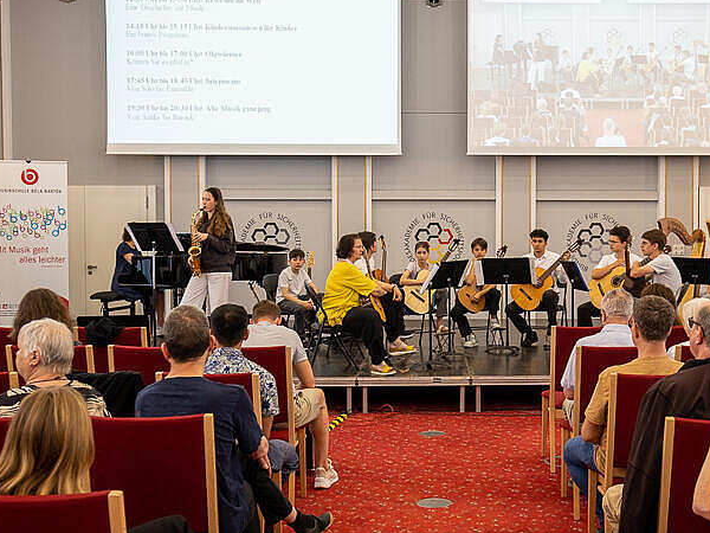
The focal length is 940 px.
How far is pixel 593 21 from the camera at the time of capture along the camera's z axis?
1064cm

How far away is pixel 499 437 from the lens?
6271 mm

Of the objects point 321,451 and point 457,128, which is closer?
point 321,451

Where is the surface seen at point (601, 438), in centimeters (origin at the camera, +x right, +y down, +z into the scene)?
(102, 71, 378)

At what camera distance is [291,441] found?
4.50 metres

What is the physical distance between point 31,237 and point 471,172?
4.92 m

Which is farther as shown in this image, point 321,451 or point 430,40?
point 430,40

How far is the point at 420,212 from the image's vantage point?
11085mm

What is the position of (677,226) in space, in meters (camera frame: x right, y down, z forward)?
(3.40, -0.42, 9.58)

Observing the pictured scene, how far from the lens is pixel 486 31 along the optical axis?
35.1 ft

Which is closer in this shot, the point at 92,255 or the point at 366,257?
the point at 366,257

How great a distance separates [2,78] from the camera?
37.0 ft

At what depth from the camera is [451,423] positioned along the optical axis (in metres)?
6.75

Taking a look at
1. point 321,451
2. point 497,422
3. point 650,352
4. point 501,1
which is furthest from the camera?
point 501,1

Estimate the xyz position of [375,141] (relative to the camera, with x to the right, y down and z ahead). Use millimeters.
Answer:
(250, -1445, 10837)

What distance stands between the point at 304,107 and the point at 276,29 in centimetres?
94

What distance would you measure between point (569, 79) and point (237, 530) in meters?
8.67

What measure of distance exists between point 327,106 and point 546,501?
6870mm

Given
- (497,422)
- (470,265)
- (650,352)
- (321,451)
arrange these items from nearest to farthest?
(650,352)
(321,451)
(497,422)
(470,265)

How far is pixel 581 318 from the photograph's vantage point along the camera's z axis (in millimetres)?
8636

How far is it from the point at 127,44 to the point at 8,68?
1505 mm

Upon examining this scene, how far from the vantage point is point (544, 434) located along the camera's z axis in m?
5.92

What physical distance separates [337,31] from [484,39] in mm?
1691
